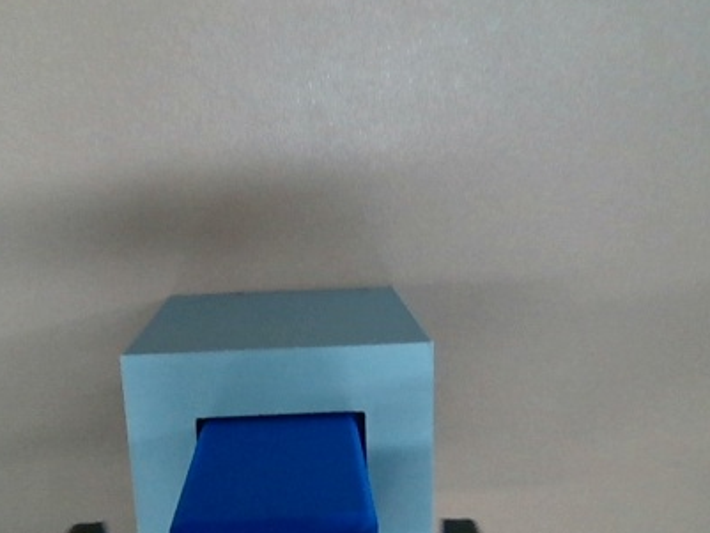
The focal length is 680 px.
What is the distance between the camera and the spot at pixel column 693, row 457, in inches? 11.6 in
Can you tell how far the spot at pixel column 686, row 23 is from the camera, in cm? 26.4 cm
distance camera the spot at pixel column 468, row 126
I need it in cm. 26.4 cm
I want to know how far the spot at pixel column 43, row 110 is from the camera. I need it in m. 0.249 m
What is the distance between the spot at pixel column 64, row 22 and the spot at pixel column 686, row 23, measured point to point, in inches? 9.1 in
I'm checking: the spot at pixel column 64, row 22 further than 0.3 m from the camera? No
